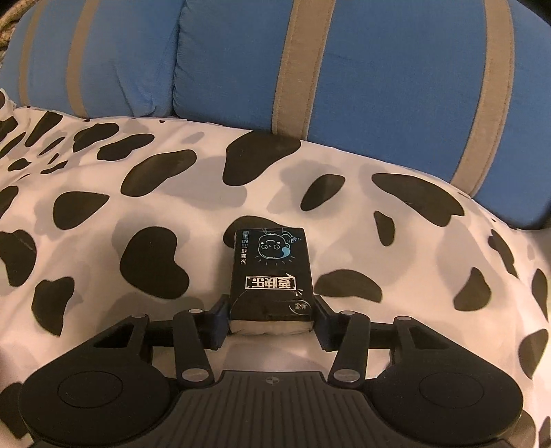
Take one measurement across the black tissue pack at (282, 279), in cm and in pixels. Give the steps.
Real span ≈ 4.1 cm
Edge pixels: (231, 279), (311, 279)
Span in the image = 311 - 231 = 80 px
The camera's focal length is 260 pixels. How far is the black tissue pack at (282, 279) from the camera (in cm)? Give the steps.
Distance from the camera = focal length · real span / span in the image = 260 · 4.1 / 80 = 13.3 cm
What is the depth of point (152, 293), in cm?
16.8
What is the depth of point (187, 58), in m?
0.267
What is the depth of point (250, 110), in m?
0.280
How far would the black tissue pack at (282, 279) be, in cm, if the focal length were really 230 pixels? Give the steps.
Distance from the camera = focal length · real span / span in the image = 230 · 4.1 / 80 = 11.8 cm
